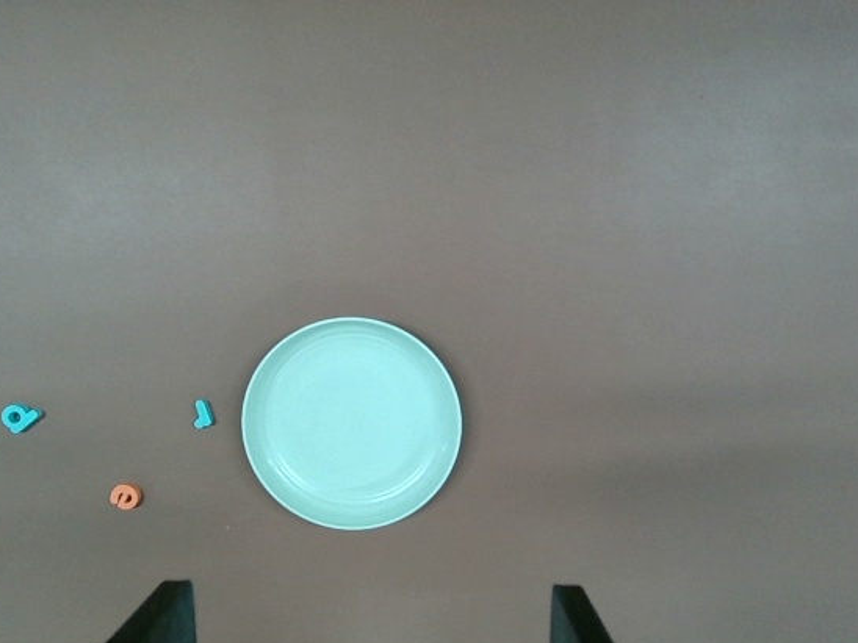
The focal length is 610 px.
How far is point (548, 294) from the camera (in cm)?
55.5
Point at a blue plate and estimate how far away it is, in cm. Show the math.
Pixel: (349, 415)
Edges: (243, 423), (461, 423)
Apparent size = 461 - 243 = 218 px
Real size ≈ 19.8 cm
Distance from the camera = focal length * real size / apparent size = 610 * 19.8 / 218 = 55.4 cm
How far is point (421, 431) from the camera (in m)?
0.571
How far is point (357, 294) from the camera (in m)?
0.554
